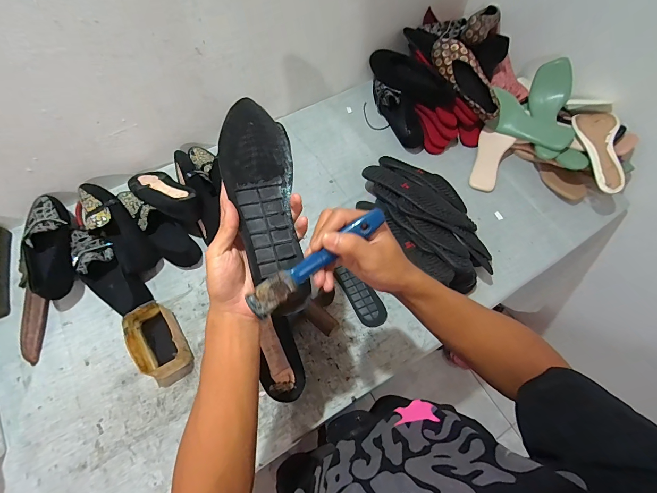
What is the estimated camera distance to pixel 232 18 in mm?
614

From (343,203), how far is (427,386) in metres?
0.95

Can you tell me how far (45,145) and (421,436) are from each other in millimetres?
826

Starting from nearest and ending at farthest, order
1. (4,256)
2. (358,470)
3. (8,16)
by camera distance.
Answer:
(358,470) → (8,16) → (4,256)

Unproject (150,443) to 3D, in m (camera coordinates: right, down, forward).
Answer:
(-0.304, 0.336, 0.542)

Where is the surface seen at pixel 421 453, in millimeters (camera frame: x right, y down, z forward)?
(94, 211, 323)

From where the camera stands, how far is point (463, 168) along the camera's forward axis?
81.3 cm

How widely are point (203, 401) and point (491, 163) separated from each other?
0.81 m

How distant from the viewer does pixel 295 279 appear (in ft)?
1.04

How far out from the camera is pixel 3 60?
49.6 cm

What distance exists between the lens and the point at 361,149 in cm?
83.2

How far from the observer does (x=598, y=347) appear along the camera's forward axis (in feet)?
3.63

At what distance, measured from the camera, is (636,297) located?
2.945 feet

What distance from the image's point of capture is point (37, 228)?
0.62 metres

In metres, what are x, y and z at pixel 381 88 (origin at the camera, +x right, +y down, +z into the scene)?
(0.145, -0.433, 0.874)

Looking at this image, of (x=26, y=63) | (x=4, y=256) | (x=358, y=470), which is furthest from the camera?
(x=4, y=256)

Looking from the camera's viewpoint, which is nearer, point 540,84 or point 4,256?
point 4,256

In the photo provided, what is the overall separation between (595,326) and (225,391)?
4.154ft

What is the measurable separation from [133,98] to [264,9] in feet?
1.04

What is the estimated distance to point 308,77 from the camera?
32.58 inches

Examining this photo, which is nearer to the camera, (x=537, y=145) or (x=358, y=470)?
(x=358, y=470)

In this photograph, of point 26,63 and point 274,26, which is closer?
point 26,63

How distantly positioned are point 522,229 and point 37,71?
991 millimetres
